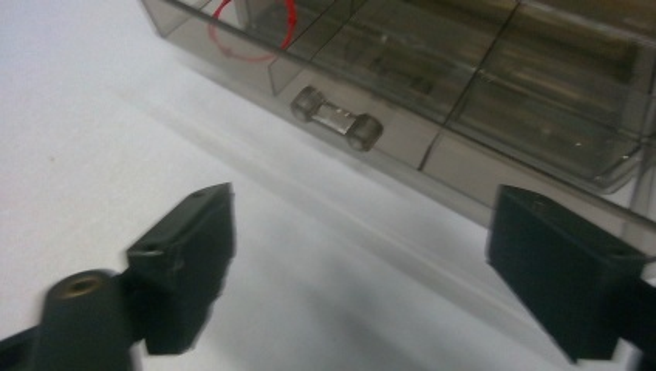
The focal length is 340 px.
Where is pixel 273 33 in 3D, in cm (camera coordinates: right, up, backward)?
(-3.5, 9.7, -21.3)

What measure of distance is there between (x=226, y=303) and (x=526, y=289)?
0.110 metres

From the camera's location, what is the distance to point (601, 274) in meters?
0.063

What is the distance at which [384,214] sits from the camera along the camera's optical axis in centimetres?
16.1

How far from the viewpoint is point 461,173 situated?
4.62 inches

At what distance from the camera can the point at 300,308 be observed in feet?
0.455

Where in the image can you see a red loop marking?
[252,27]

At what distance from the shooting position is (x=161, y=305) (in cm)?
6.3

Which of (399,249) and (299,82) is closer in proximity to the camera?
(299,82)

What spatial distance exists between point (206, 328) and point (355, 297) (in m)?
0.061

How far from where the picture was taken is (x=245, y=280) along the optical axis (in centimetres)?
14.4

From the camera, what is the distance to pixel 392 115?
0.377 feet

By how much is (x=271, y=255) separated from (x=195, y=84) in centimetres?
12.0

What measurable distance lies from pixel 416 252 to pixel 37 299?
6.36 inches

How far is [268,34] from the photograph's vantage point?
217 millimetres

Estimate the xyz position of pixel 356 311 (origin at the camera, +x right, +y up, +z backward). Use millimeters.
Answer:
(12, -52, -138)

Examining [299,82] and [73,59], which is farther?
[73,59]

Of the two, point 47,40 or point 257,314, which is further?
point 47,40
